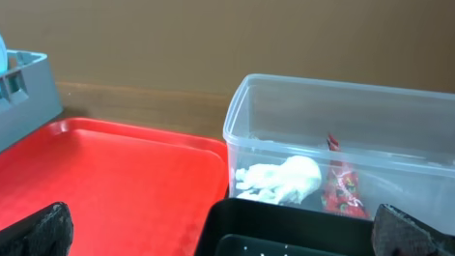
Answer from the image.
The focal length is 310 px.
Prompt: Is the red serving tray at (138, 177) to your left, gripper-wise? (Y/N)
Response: Y.

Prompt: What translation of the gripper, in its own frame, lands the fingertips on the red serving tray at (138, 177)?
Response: 4.2in to the left, 7.0in down, 9.8in forward.

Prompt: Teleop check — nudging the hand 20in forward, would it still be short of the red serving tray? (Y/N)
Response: N.

